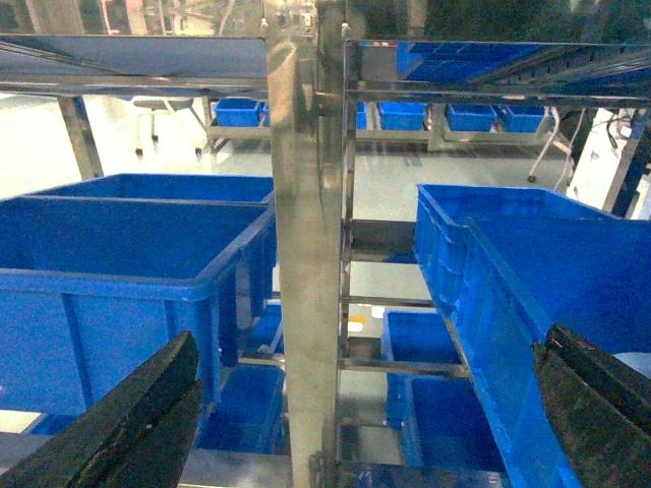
In three-dimensional space, how far apart are the spot at pixel (161,417) and the spot at pixel (243,279)? Tell me briefly.
Answer:
Just about 44.8 centimetres.
Tell me the distance between the spot at pixel (627,33) and the spot at pixel (586,67). Tell me briefly.
Answer:
About 15.2 centimetres apart.
Is the spot at pixel (586,67) nearer to the camera than the spot at pixel (518,65), or the other way round? Tell me briefly.
Answer:
The spot at pixel (586,67) is in front.
Which one is deeper in the image, the spot at pixel (412,250) or the spot at pixel (285,245)? Tell me briefly.
Answer:
My answer is the spot at pixel (412,250).
